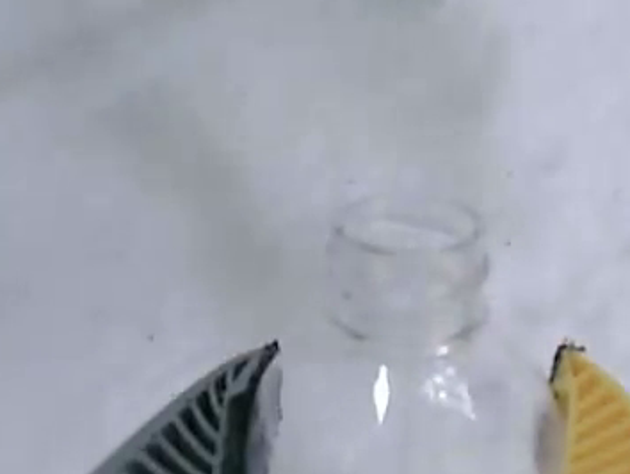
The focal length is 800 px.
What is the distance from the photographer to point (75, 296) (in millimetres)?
155

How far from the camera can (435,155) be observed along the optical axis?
0.149m

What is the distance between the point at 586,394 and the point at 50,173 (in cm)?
10.0

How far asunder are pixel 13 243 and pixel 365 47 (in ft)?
0.242

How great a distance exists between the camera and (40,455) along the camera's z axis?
16.2 centimetres

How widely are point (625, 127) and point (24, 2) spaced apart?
11.0cm

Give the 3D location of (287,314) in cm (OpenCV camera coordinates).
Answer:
(-0.5, 1.5, 15.6)

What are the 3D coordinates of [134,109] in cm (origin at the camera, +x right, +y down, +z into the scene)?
(-3.2, -2.3, 14.7)

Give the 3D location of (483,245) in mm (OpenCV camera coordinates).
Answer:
(32, 2, 153)

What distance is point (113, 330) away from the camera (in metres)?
0.156

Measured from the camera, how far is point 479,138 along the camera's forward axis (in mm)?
148

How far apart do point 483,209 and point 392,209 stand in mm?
17

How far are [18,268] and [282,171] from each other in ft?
0.170

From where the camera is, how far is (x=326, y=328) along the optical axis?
154mm

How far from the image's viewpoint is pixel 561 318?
0.157 m

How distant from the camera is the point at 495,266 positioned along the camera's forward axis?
154 millimetres

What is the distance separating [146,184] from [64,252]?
0.020m

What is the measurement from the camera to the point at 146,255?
0.153 metres
